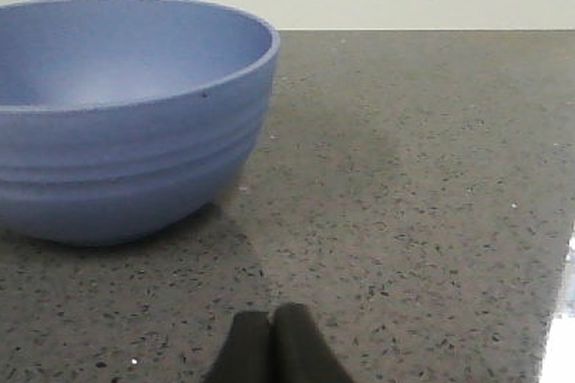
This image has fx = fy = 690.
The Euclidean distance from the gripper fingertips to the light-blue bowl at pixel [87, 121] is 5 in.
